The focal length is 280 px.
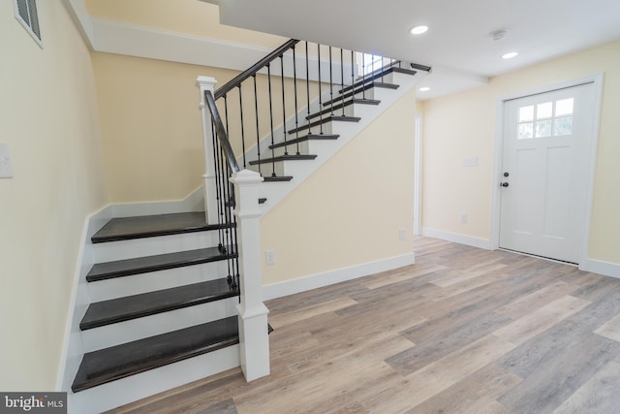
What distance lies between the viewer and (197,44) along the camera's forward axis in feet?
9.52

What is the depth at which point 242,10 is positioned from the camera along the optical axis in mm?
2033

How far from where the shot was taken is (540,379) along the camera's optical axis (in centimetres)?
156

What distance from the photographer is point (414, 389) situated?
1523mm

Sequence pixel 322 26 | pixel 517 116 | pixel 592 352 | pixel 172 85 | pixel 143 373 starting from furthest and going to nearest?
pixel 517 116 > pixel 172 85 > pixel 322 26 > pixel 592 352 > pixel 143 373

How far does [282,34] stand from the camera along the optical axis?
2.41 metres

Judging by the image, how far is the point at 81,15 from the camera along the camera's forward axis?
215cm

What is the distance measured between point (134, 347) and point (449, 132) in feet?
15.2

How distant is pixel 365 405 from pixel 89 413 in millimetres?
1358

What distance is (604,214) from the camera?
295cm

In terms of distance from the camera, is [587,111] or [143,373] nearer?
[143,373]

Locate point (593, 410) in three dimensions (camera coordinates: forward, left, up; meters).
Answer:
(1.36, -1.36, -0.97)

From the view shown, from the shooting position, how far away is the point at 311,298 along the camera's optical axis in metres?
2.63

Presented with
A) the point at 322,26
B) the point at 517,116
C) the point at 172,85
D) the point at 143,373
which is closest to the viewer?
the point at 143,373

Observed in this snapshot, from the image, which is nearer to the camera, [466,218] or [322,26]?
[322,26]

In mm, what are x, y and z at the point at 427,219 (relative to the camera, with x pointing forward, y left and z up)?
(4906, -2036, -218)

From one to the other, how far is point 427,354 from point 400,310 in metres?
0.56

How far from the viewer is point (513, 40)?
2.65 m

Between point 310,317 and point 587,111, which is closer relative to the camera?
point 310,317

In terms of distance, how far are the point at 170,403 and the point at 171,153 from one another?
2285mm

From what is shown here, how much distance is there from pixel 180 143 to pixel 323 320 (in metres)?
2.27

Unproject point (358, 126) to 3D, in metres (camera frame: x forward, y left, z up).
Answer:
(2.90, -0.50, 0.82)

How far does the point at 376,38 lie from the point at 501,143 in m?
2.40
